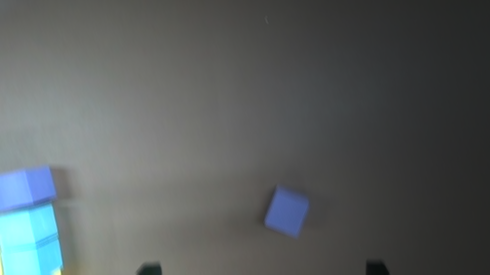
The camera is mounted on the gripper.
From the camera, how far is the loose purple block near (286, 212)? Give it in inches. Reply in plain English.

The picture puts the loose purple block near (286, 212) at a depth of 23.1 inches.

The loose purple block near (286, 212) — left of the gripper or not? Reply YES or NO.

NO

